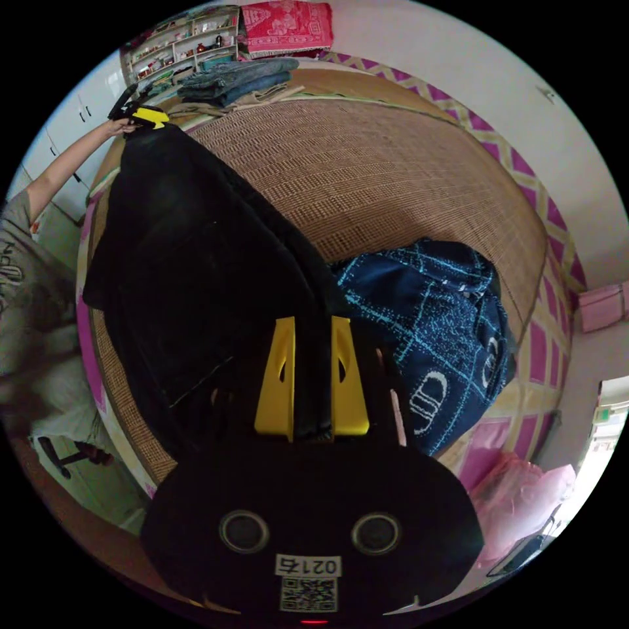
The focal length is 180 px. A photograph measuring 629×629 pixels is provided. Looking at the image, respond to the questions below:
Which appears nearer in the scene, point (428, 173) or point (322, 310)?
point (322, 310)

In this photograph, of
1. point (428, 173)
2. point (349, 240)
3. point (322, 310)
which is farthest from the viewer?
point (428, 173)

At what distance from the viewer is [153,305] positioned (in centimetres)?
19.5

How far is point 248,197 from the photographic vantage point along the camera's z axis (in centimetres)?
24.4

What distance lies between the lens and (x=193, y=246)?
0.219m

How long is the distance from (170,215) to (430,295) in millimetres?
426

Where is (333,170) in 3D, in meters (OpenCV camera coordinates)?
(0.036, -0.297, 0.299)

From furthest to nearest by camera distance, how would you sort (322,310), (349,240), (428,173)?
(428,173), (349,240), (322,310)

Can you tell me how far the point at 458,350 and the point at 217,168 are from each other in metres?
0.512

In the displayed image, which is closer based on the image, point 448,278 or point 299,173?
point 448,278

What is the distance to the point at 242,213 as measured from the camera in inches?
9.22

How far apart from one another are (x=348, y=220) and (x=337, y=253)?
7.1 cm

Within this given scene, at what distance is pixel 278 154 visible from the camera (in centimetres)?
29.3

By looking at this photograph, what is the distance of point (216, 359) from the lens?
19.3 centimetres

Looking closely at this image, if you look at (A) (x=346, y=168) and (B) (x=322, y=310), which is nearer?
(B) (x=322, y=310)

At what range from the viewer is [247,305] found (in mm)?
209

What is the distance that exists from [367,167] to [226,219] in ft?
1.040

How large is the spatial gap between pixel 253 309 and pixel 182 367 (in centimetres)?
11.4

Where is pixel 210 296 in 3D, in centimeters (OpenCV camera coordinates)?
(-13.1, -2.9, 20.9)

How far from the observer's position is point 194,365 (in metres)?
0.188

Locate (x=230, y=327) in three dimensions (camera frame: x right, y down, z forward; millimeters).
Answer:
(-99, 9, 205)

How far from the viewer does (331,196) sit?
0.283 meters

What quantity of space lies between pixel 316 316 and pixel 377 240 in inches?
7.01
